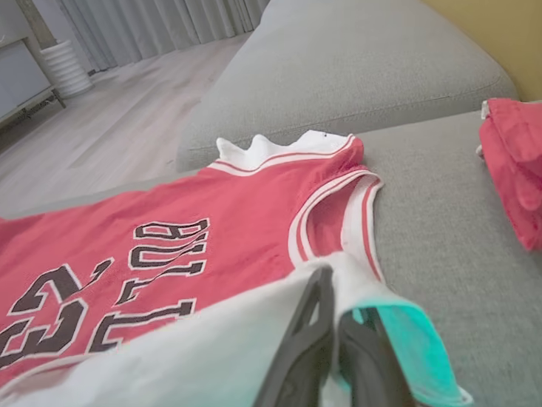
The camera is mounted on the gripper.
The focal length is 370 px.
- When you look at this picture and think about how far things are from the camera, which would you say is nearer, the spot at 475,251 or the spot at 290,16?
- the spot at 475,251
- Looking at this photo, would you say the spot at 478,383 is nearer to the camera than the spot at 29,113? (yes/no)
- yes
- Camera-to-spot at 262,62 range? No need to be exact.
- 777 mm
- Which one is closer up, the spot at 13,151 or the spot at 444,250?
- the spot at 444,250
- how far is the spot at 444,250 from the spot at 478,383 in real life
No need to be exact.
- 83 mm
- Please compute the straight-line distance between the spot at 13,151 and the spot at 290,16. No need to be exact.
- 1983 mm
